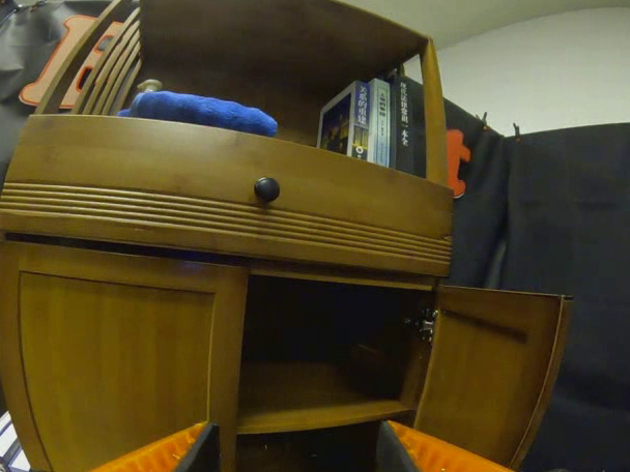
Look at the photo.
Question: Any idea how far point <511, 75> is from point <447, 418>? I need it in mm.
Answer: Estimated: 1619 millimetres.

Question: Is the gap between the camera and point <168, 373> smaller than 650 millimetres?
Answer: Yep.

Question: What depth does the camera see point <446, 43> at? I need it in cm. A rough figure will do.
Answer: The depth is 164 centimetres.

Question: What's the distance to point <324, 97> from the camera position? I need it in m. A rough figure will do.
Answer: Depth: 0.79 metres.

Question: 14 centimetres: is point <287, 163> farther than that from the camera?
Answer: Yep.

